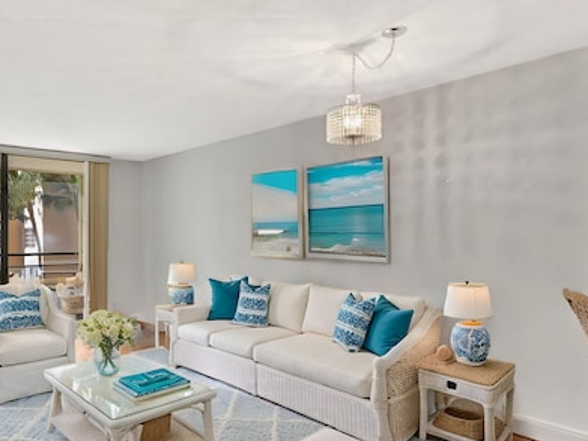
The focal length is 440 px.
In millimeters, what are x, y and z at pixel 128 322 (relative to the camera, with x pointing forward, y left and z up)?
(2885, 1131, -697)

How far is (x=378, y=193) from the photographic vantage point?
12.9 ft

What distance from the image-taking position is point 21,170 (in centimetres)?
563

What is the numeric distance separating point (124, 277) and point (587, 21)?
5.84 m

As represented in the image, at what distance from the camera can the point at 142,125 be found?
440 cm

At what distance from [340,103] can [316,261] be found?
151 cm

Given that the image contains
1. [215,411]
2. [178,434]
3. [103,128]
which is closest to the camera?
[178,434]

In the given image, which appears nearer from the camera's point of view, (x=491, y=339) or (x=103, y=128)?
(x=491, y=339)

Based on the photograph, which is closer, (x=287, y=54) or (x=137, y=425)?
(x=137, y=425)

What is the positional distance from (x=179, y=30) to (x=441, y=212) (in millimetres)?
2340

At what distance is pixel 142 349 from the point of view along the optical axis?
4.97 m

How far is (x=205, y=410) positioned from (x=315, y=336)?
138cm

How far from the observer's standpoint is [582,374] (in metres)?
3.04

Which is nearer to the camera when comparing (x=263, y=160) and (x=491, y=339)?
(x=491, y=339)

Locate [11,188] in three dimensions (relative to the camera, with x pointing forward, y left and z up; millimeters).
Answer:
(5459, 3802, 424)

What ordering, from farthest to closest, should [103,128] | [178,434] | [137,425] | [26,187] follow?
[26,187]
[103,128]
[178,434]
[137,425]

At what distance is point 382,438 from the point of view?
2.87 metres

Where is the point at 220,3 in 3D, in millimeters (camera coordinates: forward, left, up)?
(2108, 363, 1044)

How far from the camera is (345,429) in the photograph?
3.06 meters

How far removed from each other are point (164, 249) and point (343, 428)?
12.9 feet

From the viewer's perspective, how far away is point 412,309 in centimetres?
347

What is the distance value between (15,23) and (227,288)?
306cm

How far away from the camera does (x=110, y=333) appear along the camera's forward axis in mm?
2786
